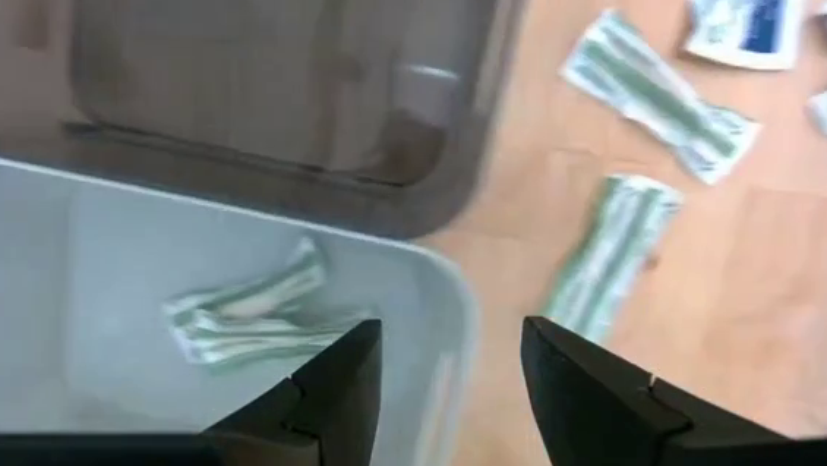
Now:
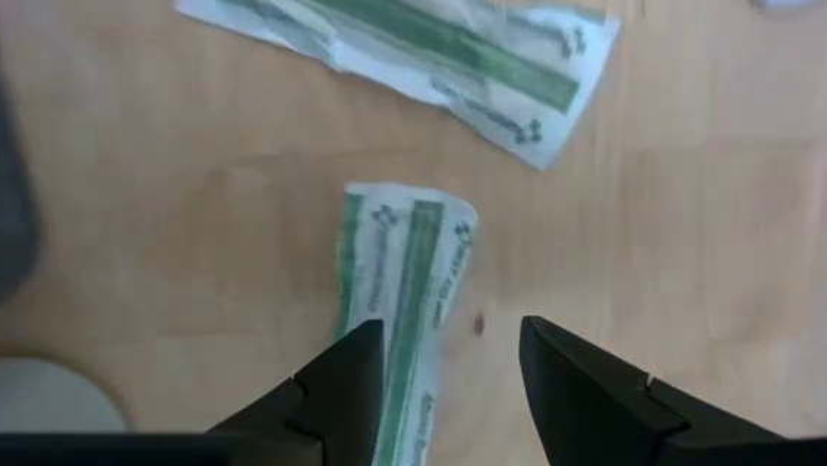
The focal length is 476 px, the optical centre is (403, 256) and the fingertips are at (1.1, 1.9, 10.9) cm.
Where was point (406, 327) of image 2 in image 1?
[620, 251]
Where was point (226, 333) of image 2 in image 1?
[519, 239]
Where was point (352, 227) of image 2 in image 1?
[609, 194]
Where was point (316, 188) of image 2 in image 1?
[597, 170]
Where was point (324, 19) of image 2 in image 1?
[626, 92]
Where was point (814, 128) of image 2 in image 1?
out of view
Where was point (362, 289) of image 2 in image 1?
[605, 227]
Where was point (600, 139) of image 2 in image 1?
[741, 177]
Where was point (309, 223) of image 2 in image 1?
[586, 188]
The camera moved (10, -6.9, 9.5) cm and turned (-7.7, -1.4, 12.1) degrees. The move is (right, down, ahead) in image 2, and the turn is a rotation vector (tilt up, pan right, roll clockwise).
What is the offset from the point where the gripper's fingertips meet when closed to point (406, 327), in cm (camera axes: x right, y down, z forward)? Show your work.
In image 1: (620, 251)
Lens distortion: small
With the camera's turn undone = (620, 251) rotated by (7.7, 1.4, -12.1) degrees = (625, 138)
Parallax in x = 625 − 406 = 219 px
Pixels from centre = 625 − 403 = 222 px
Depth = (focal length × move right − pixels from centre × move ahead) / parallax = (476 × 10 − 222 × 9.5) / 219 = (4760 − 2109) / 219 = 2651 / 219 = 12.1 cm
Right of the camera = (x − centre x) × depth / focal length = (406 − 403) × 12.1 / 476 = 0.1 cm
Down from the camera = (y − centre y) × depth / focal length = (327 − 256) × 12.1 / 476 = 1.8 cm
From the fingertips = (right, down, depth) − fingertips = (0.1, 1.8, 12.1) − (1.1, 1.9, 10.9) = (-1.0, -0.1, 1.2) cm
Between the fingers? maybe
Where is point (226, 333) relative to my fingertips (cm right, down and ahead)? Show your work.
In image 1: (519, 239)
Lens distortion: small
With the camera's turn undone = (519, 239) rotated by (7.7, 1.4, -12.1) degrees = (520, 148)
Parallax in x = 520 − 226 = 294 px
Pixels from centre = 520 − 403 = 117 px
Depth = (focal length × move right − pixels from centre × move ahead) / parallax = (476 × 10 − 117 × 9.5) / 294 = (4760 − 1111.5) / 294 = 3648.5 / 294 = 12.4 cm
Right of the camera = (x − centre x) × depth / focal length = (226 − 403) × 12.4 / 476 = -4.6 cm
Down from the camera = (y − centre y) × depth / focal length = (333 − 256) × 12.4 / 476 = 2.0 cm
From the fingertips = (right, down, depth) − fingertips = (-4.6, 2.0, 12.4) − (1.1, 1.9, 10.9) = (-5.7, 0.1, 1.5) cm
Between the fingers? no
